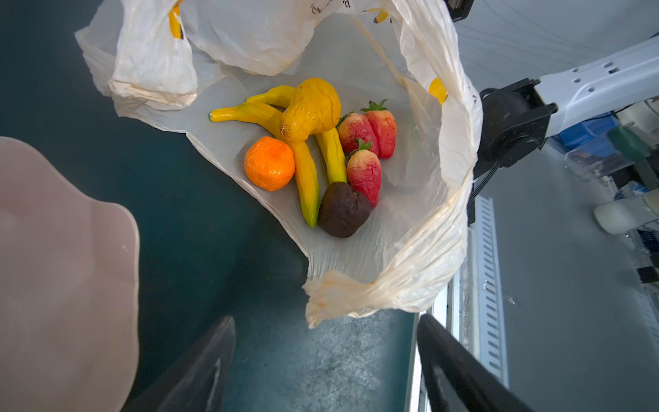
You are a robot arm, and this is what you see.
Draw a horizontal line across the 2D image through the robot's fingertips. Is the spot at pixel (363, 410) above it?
no
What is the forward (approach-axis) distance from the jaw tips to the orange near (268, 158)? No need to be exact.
20 centimeters
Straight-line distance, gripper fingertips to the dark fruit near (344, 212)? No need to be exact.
16 centimeters
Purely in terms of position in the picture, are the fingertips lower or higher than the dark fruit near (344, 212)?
lower
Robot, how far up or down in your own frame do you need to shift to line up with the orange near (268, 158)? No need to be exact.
up 1 centimeter
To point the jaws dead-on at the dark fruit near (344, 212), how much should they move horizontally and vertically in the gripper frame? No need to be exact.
right 2 centimeters, down 3 centimeters
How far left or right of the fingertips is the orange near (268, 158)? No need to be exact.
left 6 centimeters
